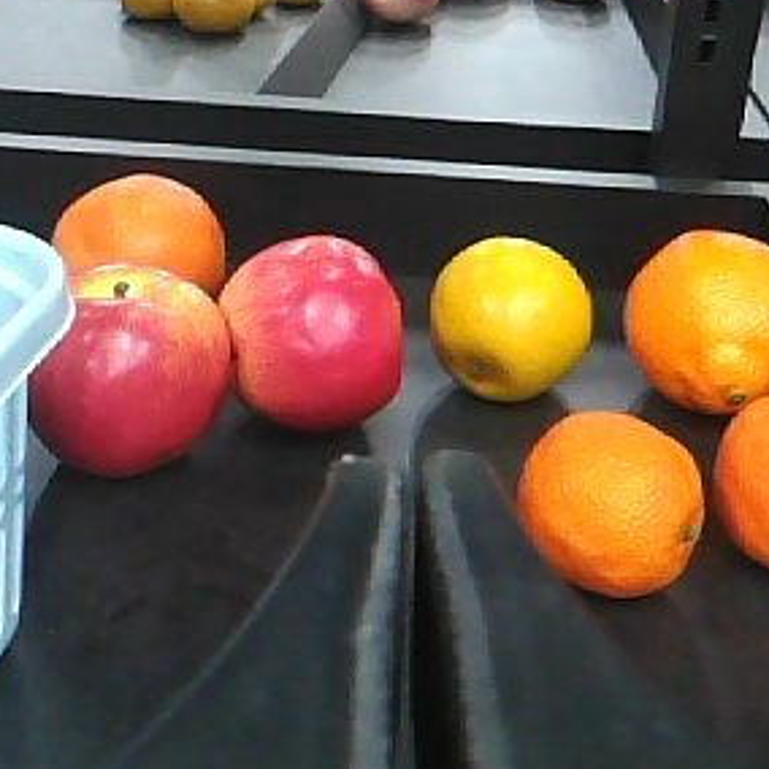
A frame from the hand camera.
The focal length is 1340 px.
Please work out how wide the lemon near (513,312) is. -> About 8.0 cm.
Of the apple near (134,380) and the lemon near (513,312), which one is farther from the camera? -> The lemon.
